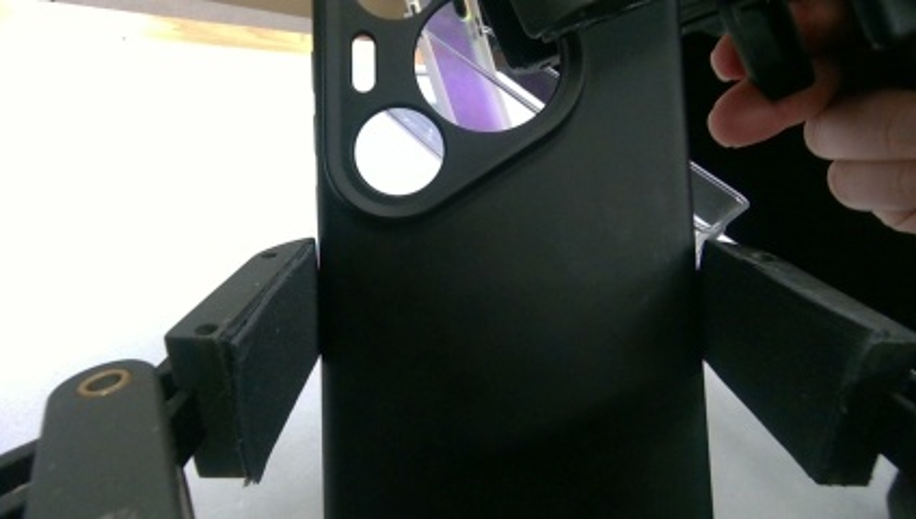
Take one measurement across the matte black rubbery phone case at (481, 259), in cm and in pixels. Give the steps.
Physical size ≈ 7.4 cm
Edge pixels: (321, 263), (692, 255)
Size in the image = √((692 − 321)² + (263 − 255)²) = 371 px
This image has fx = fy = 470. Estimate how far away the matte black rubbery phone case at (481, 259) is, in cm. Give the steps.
Depth = focal length × physical size ÷ size in the image = 470 × 7.4 ÷ 371 = 9.4 cm
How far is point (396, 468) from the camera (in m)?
0.09
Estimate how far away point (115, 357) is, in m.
0.16
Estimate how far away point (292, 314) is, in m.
0.08
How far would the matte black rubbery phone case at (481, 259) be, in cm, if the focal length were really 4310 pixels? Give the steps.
Depth = focal length × physical size ÷ size in the image = 4310 × 7.4 ÷ 371 = 86.0 cm
